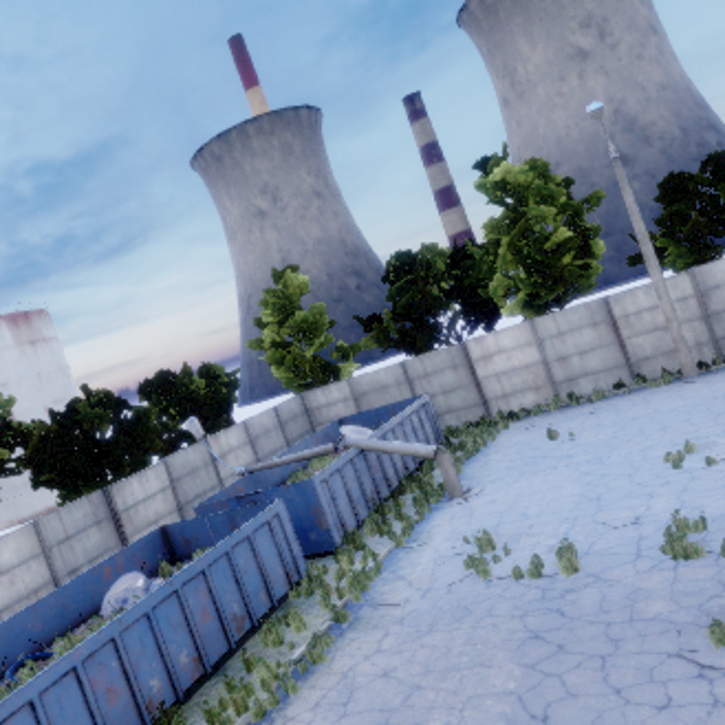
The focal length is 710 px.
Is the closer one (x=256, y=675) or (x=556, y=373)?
(x=256, y=675)

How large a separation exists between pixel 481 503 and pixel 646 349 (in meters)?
12.7

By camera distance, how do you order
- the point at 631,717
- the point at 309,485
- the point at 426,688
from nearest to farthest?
the point at 631,717 → the point at 426,688 → the point at 309,485

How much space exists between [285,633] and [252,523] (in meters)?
2.69

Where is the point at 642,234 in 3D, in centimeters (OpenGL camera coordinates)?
(983, 457, -2829)

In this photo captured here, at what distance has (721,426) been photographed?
21273mm

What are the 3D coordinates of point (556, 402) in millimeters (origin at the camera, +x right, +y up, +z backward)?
(7499, -1700, -30488)

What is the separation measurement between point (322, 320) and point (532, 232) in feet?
35.6

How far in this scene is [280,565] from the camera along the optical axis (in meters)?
17.4

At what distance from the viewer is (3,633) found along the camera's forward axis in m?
14.4

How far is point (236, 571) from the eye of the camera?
15711 millimetres

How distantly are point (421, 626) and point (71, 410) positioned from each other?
16260 mm

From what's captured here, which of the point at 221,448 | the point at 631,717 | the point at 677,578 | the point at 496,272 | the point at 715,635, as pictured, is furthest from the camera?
the point at 496,272

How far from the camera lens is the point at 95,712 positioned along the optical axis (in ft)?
36.6

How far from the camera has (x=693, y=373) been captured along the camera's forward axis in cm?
2845

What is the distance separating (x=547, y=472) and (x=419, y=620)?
894 centimetres

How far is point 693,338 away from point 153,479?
2088 centimetres

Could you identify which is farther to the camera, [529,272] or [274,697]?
[529,272]

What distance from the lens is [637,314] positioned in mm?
29877

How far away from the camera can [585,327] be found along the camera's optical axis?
30.8 meters

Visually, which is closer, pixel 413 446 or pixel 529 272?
pixel 413 446

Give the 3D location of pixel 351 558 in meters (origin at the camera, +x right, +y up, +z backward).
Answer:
(-0.41, -5.18, -18.56)

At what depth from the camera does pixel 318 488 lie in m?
20.0
